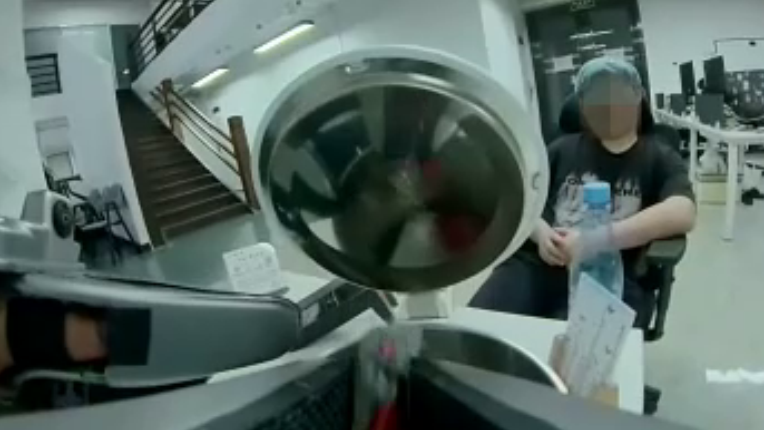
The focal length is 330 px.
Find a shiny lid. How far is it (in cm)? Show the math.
Location: (399, 170)
Opposite edges: (257, 170), (524, 170)
Span in pixels = 524 − 257 = 267 px
Actual span ≈ 11.1 cm
Depth = focal length × actual span / span in pixels = 330 × 11.1 / 267 = 13.7 cm
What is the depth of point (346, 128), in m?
0.124
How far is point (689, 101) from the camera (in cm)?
275.0
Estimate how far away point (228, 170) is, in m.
4.594
